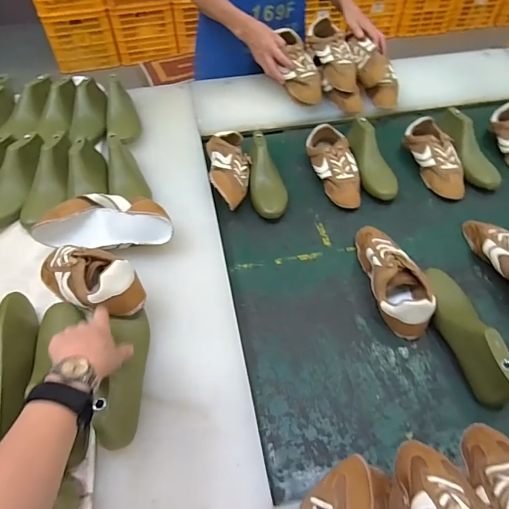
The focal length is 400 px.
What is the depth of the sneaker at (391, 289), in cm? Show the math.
Edge pixels: (367, 225), (419, 337)
Real span across the view ≈ 22.9 cm
Span in pixels = √((419 − 367)² + (337 − 225)²) = 123 px
Distance = focal length × real span ÷ span in pixels = 400 × 22.9 ÷ 123 = 74.5 cm
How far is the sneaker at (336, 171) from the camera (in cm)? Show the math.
Edge pixels: (318, 125), (352, 209)
Real span across the view ≈ 21.4 cm
Span in pixels = √((352 − 318)² + (209 − 125)²) = 91 px
Distance = focal length × real span ÷ span in pixels = 400 × 21.4 ÷ 91 = 94.1 cm
